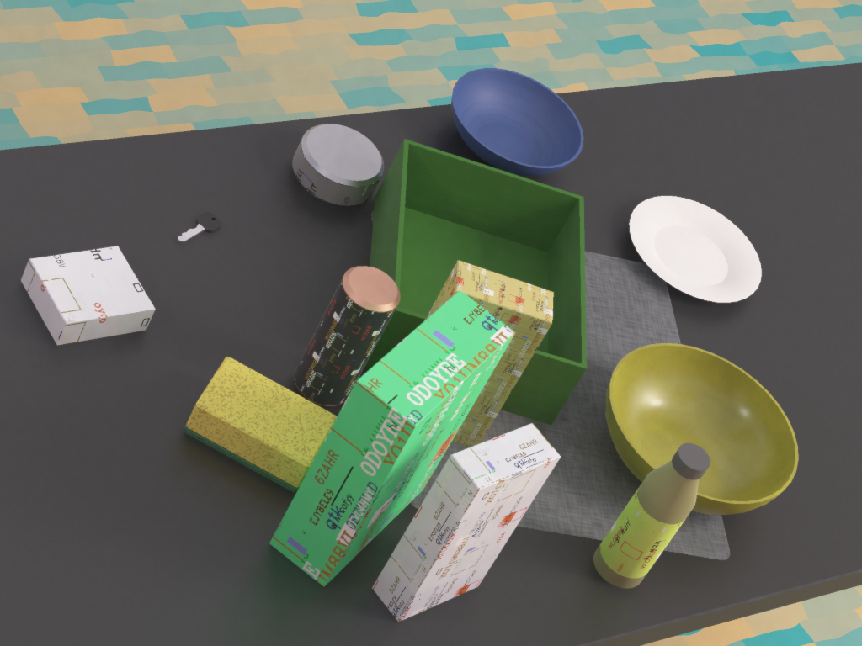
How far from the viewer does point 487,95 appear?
102.15 inches

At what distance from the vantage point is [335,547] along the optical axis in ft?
6.72

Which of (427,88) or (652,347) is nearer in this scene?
(652,347)

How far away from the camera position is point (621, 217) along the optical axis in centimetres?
256.9

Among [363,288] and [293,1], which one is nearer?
[363,288]

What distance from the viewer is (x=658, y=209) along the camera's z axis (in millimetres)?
2581

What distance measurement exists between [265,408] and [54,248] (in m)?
0.26

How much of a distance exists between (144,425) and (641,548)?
0.44 metres

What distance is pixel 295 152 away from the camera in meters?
2.42

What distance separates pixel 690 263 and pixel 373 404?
686 mm

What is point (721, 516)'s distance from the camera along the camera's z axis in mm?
2318

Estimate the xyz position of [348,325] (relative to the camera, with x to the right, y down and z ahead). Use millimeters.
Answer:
(-70, 2, 2149)

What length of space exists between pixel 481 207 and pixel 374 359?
251 millimetres

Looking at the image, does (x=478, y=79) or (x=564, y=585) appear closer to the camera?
(x=564, y=585)

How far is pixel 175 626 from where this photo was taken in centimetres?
199.2

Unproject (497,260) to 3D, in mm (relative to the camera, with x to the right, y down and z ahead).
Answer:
(65, -61, 2443)

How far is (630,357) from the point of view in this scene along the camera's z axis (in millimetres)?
2333

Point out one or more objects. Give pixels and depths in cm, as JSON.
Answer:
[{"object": "bowl", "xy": [515, 122], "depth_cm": 260.2}]
